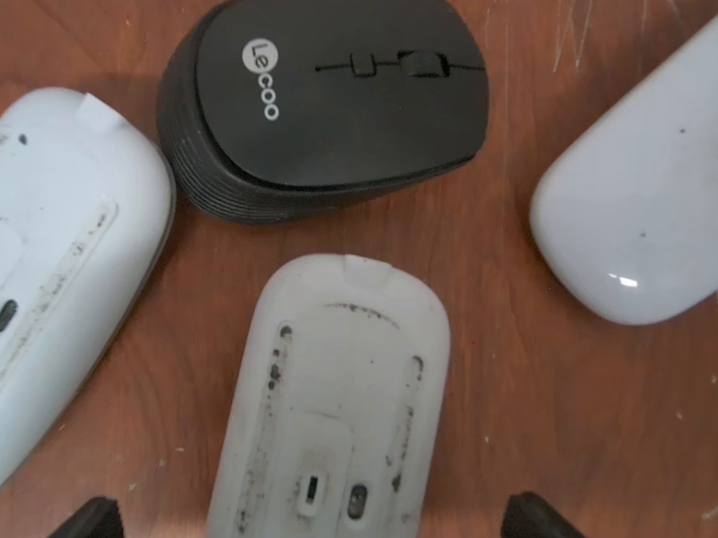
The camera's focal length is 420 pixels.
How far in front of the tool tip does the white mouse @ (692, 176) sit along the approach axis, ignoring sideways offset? The white mouse @ (692, 176) is 6.0 centimetres ahead.
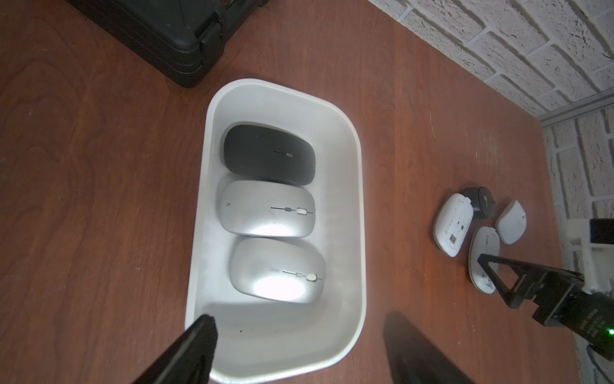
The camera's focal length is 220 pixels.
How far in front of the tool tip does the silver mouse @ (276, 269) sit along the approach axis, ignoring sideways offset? The silver mouse @ (276, 269) is 10.5 centimetres ahead.
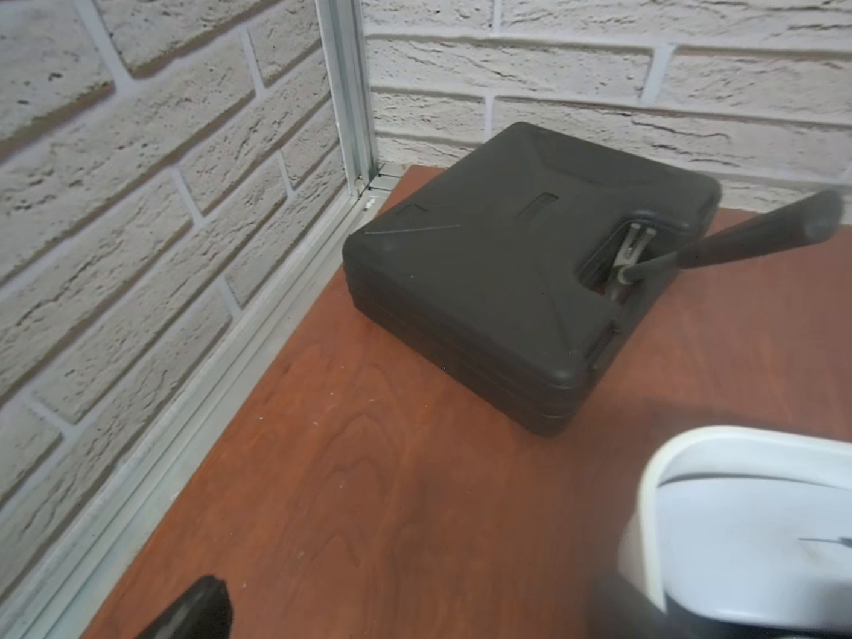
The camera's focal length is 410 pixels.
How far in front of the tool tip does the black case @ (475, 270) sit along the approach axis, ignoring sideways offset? The black case @ (475, 270) is 19.0 centimetres ahead.
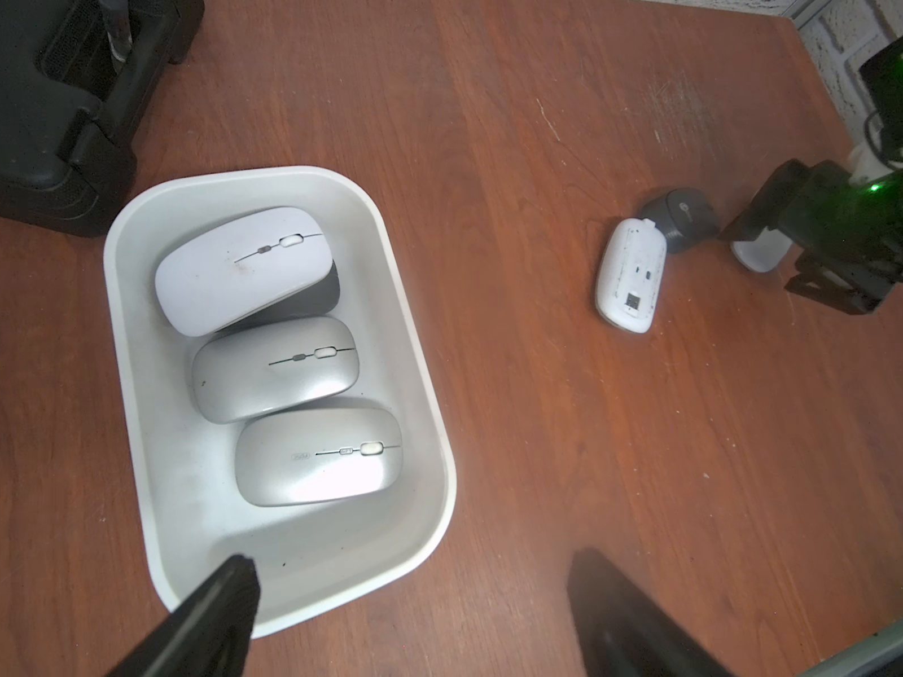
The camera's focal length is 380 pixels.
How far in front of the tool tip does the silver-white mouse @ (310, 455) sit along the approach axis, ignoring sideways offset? The silver-white mouse @ (310, 455) is 12.9 centimetres ahead.
